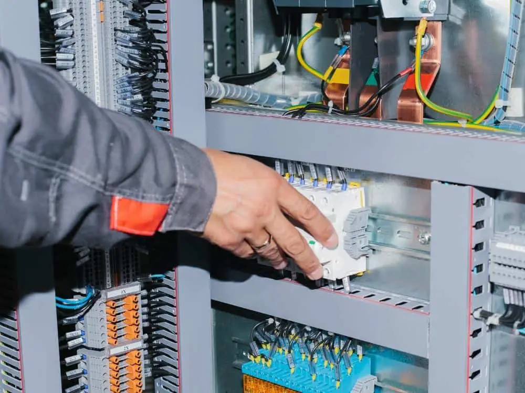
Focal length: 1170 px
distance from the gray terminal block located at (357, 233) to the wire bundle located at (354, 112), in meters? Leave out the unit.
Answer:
0.140
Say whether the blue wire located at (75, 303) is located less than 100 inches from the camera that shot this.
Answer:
Yes.
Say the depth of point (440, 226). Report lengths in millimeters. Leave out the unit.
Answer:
1188
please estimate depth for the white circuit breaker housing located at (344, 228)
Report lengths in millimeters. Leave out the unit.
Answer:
1283
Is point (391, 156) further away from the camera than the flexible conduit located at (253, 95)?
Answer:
No.
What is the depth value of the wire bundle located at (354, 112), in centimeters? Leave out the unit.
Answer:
132.3
